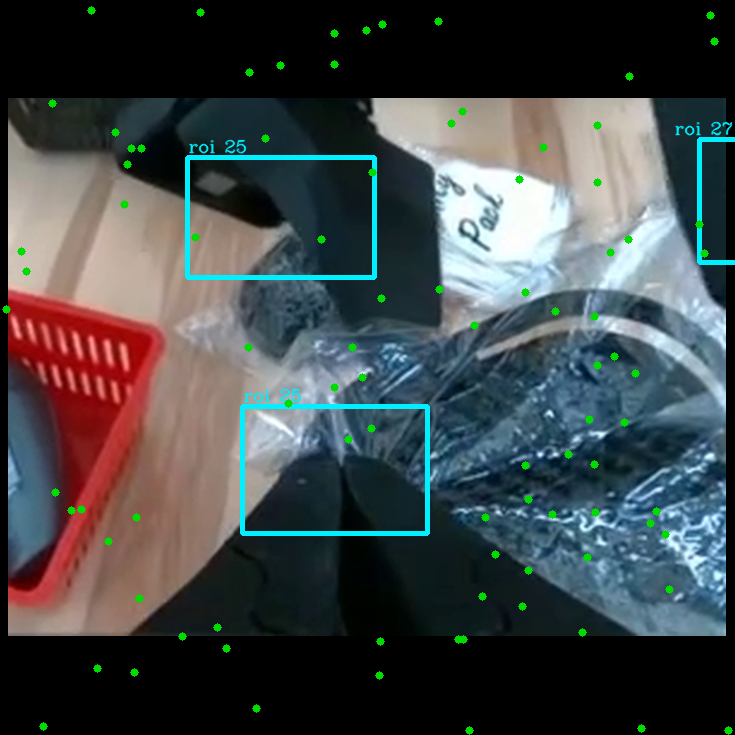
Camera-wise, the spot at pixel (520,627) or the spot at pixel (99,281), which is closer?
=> the spot at pixel (520,627)
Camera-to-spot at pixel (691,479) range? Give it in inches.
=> 5.0 inches
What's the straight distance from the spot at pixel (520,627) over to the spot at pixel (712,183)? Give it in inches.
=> 3.1 inches
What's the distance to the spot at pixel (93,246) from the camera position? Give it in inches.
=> 15.3 inches
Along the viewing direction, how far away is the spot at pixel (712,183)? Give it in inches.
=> 4.5 inches
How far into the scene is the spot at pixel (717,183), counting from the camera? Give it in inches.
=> 4.5 inches
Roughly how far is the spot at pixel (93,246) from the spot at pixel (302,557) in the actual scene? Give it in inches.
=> 13.9 inches
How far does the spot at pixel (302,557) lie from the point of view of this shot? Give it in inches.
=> 2.9 inches
